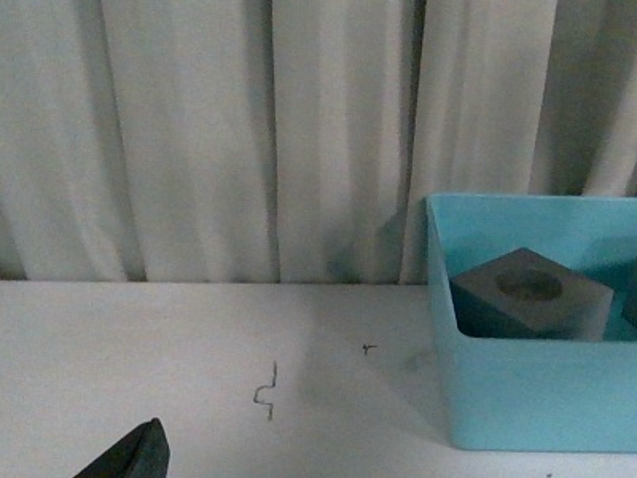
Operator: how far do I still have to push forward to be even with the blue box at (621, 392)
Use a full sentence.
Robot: Along the tool axis, the blue box sits beyond the tool tip by 9.9 inches.
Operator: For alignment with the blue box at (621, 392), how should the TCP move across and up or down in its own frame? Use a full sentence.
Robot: To line the gripper up with the blue box at (621, 392) in its own frame, it should move 6.6 inches right and 7.7 inches down.
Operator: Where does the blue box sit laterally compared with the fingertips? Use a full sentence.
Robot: The left/right gap between the gripper fingers and the blue box measures 6.6 inches right.
